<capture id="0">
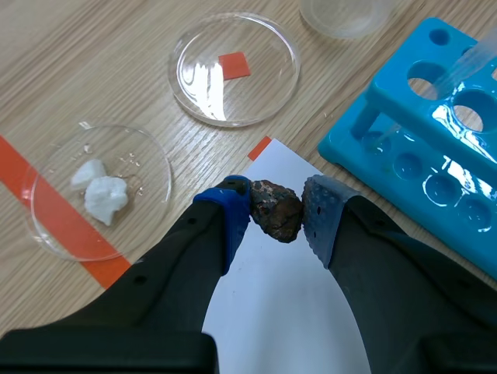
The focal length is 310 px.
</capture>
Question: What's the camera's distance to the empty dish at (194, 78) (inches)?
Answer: The camera is 8.5 inches from the empty dish at (194, 78).

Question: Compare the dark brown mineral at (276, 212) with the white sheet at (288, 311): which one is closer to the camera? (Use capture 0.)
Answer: The dark brown mineral sits closer.

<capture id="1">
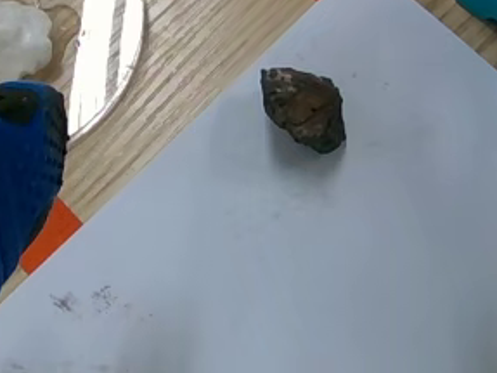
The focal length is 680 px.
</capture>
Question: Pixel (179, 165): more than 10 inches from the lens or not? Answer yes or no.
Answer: No.

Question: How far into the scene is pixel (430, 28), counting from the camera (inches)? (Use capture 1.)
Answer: It's about 8.0 inches away.

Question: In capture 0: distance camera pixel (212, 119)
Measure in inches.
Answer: Close to 8.1 inches.

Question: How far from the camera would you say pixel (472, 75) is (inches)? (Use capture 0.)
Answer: Depth: 4.9 inches.

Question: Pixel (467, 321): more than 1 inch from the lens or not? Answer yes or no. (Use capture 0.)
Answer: Yes.

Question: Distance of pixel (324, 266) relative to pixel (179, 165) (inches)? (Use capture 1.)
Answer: It's about 1.9 inches.

